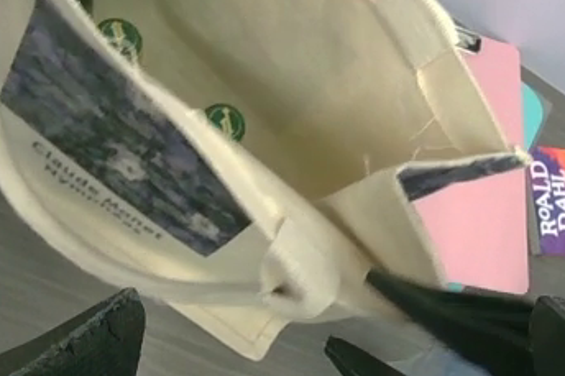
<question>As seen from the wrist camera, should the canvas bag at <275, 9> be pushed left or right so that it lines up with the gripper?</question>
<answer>right</answer>
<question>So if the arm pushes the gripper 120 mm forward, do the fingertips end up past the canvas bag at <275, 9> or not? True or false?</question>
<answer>false</answer>
